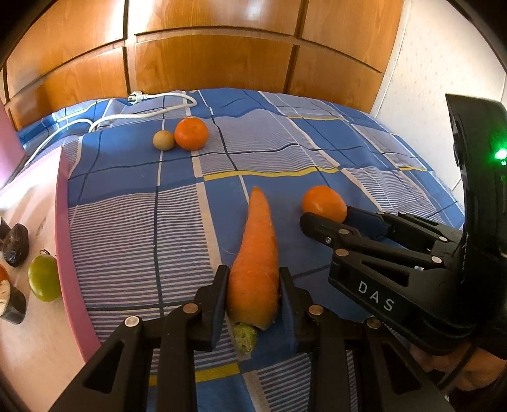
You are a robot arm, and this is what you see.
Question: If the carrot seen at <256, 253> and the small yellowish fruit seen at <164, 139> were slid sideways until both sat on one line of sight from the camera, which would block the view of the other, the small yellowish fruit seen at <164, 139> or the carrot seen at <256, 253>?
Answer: the carrot

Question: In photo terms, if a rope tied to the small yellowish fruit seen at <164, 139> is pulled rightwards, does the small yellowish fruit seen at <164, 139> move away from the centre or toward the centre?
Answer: toward the centre

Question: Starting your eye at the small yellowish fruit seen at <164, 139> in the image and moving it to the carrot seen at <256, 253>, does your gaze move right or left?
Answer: right

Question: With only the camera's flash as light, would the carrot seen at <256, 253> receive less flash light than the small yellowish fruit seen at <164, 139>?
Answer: no

